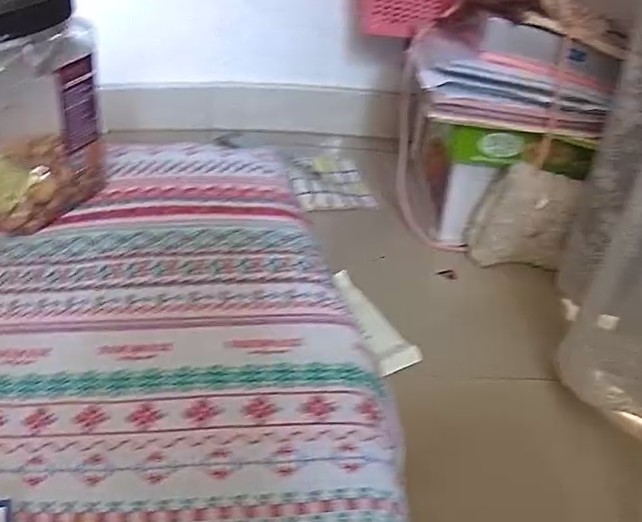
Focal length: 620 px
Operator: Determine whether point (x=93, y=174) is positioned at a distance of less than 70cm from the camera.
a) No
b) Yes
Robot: b)
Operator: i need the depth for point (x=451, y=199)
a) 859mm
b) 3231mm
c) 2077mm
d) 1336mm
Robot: a)
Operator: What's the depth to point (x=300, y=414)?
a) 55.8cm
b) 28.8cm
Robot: b)
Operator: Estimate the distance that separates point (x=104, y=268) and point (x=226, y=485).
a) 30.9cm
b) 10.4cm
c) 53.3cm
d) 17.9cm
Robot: d)
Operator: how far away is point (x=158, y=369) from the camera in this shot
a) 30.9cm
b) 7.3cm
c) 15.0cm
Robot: a)
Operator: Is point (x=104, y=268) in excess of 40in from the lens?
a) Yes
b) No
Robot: b)
